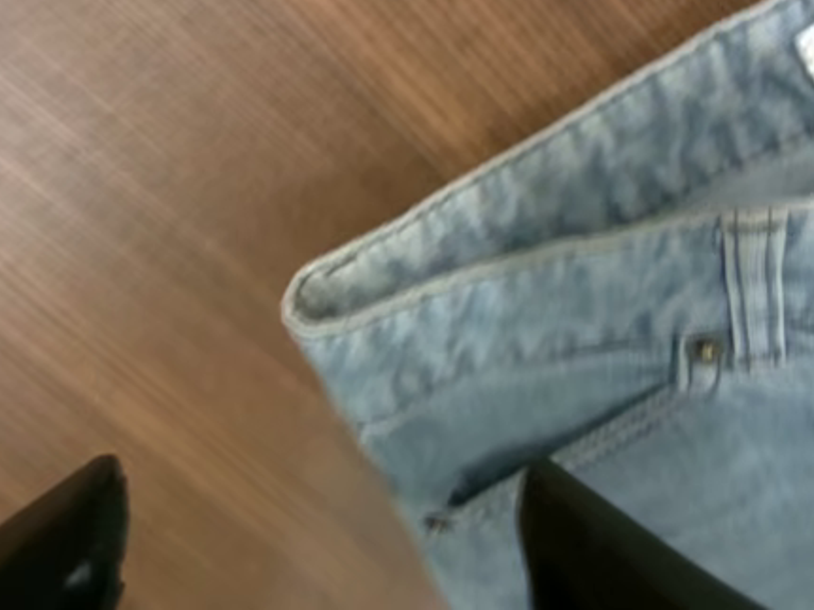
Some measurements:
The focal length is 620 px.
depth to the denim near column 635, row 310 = 16.9 cm.
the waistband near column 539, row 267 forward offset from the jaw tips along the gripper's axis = 7.6 cm.
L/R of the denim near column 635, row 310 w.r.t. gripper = Right.
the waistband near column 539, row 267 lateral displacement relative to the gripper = Right: 5.7 cm.
